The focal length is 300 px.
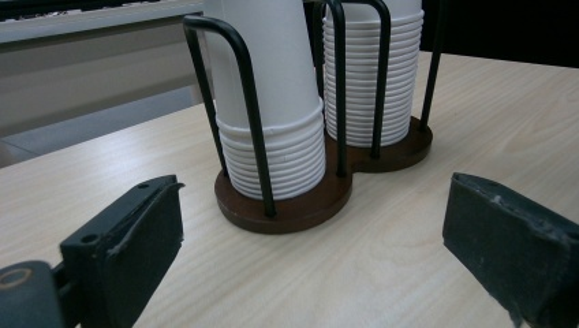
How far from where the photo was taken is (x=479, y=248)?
7.6cm

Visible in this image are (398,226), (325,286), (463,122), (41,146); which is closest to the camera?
(325,286)

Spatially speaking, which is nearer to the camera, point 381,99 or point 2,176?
point 381,99

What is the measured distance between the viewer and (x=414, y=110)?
1.077 feet

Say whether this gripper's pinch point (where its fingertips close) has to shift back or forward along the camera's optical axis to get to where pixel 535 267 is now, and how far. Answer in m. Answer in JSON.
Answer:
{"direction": "back", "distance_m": 0.052}

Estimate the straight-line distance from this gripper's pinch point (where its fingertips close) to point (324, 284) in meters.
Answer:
0.072

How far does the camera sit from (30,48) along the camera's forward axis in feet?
3.390

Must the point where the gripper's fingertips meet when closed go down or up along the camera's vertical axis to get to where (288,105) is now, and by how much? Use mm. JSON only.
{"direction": "up", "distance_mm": 42}

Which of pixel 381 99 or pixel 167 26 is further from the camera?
pixel 167 26

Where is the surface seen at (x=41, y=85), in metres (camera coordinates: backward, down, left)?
(-1.090, -0.293, 0.921)

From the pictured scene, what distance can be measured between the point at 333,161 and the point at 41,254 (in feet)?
0.700

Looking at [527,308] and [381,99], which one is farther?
[381,99]

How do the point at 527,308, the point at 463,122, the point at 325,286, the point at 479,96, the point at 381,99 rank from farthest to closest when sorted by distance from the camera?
the point at 479,96 → the point at 463,122 → the point at 381,99 → the point at 325,286 → the point at 527,308

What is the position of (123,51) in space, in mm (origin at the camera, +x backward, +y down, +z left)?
(-1176, -452, 665)

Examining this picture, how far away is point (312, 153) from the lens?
19.7 centimetres

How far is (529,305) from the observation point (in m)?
0.063

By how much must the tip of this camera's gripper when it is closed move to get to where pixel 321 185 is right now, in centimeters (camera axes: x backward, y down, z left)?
(-9.9, 0.7, -1.3)

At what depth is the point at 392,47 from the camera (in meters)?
0.206

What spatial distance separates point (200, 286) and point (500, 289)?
5.60 inches

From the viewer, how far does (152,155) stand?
29.3 cm

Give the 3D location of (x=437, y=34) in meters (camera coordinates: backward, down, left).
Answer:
(-0.227, -0.100, -0.114)

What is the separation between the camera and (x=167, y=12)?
1.082m

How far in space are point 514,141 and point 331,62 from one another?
0.573 feet

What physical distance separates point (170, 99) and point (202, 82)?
1.273 metres

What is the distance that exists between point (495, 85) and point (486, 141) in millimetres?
151

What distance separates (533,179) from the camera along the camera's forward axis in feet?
0.695

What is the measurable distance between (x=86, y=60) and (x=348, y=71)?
1269 mm
